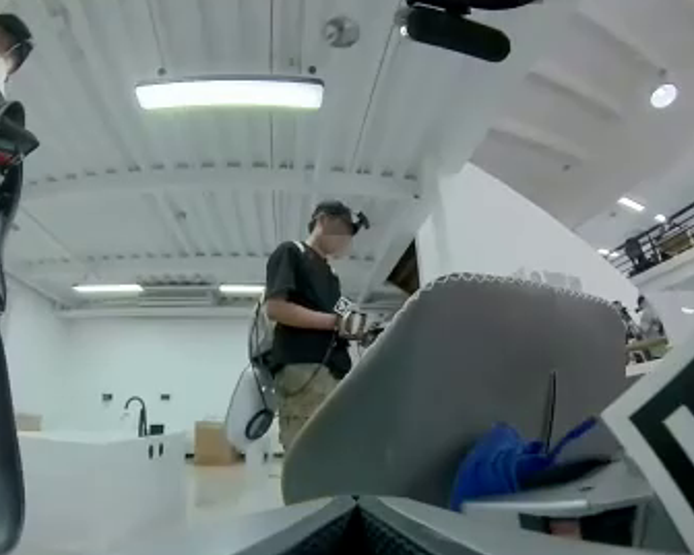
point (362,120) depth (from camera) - 2494 mm
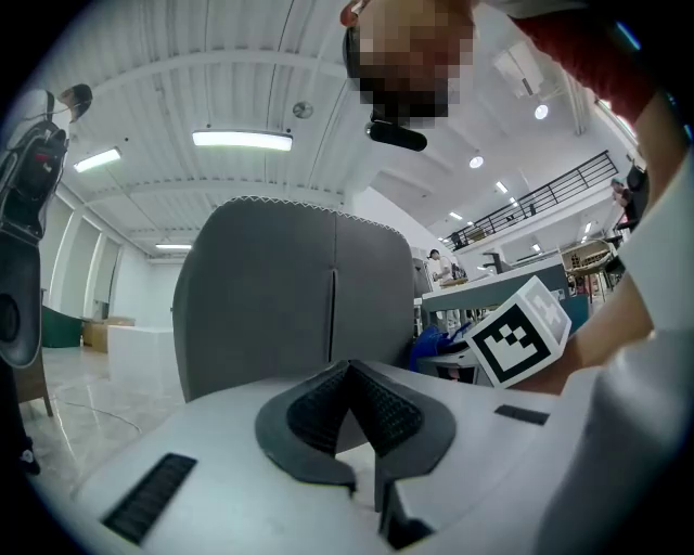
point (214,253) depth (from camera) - 138 mm
